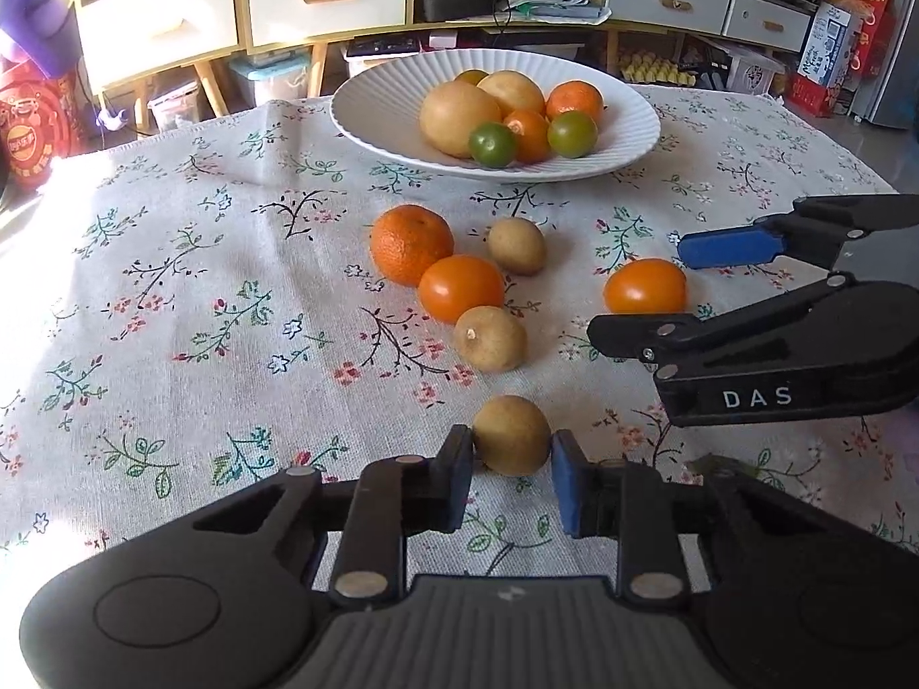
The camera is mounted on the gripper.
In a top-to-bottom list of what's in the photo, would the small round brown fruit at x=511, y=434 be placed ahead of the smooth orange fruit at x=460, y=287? No
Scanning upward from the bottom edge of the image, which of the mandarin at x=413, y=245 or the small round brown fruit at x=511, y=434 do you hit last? The mandarin
